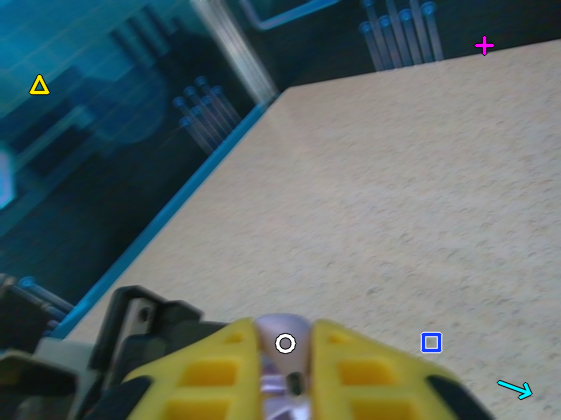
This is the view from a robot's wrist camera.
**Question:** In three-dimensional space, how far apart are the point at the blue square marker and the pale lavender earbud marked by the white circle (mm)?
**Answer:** 241

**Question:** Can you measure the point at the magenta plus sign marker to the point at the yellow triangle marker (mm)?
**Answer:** 717

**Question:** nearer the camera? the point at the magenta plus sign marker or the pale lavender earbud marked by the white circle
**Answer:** pale lavender earbud marked by the white circle

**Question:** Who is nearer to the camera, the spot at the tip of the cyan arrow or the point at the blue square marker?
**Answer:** spot at the tip of the cyan arrow

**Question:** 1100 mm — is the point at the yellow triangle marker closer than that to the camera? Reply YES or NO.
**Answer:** YES.

